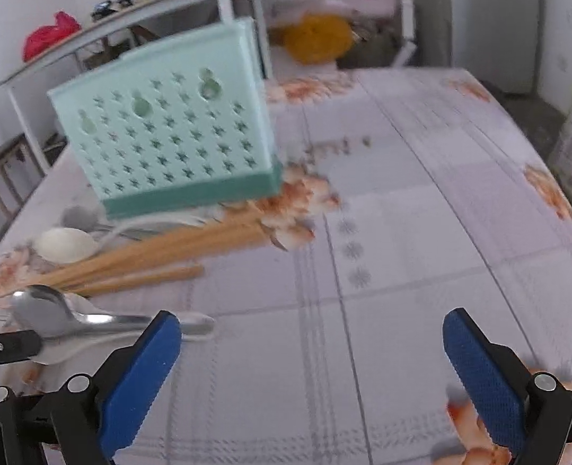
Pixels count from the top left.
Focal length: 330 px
Question: Need to know the nearer one: pixel <254, 292> or pixel <195, 146>.
Answer: pixel <254, 292>

Question: Need to know the nearer one: pixel <469, 75> or pixel <166, 70>.
Answer: pixel <166, 70>

Question: Need to know the nearer one: pixel <119, 21> or pixel <377, 366>.
Answer: pixel <377, 366>

Question: Check whether the distance from the camera to pixel <156, 349> is below 20 cm.
Answer: yep

